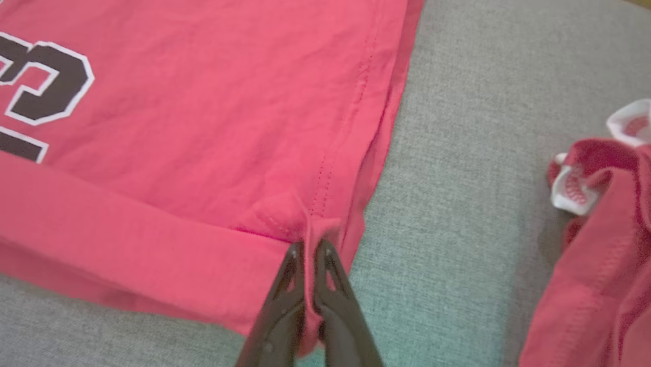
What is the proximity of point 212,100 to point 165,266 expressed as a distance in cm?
8.4

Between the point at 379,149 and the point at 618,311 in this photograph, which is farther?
the point at 379,149

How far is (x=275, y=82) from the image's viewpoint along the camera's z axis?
6.54 inches

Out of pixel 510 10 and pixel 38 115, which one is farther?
pixel 510 10

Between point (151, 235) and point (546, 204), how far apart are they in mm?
179

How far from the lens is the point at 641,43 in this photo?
228 millimetres

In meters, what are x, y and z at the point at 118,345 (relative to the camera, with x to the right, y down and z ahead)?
(-0.084, 0.065, 0.116)

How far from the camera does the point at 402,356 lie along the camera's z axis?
12.5 centimetres

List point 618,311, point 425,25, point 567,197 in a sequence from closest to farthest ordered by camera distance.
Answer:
point 618,311, point 567,197, point 425,25

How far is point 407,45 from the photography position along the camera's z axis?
18.6 centimetres

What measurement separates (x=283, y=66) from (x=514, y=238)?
0.14 meters

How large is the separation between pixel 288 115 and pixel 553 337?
0.463 ft

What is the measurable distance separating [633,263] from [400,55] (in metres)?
0.14

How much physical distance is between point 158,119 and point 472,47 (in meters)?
0.17

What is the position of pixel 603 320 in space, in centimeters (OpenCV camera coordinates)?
(9.3, 4.5, 10.3)

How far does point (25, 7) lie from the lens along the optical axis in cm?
17.3

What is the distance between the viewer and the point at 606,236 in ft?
0.35

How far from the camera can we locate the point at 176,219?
12.0 cm

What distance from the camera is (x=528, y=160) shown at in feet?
0.55

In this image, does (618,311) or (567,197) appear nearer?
(618,311)

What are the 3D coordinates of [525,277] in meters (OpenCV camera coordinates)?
(0.091, 0.043, 0.144)

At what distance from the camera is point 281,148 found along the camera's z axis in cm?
15.2

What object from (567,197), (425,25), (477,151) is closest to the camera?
(567,197)
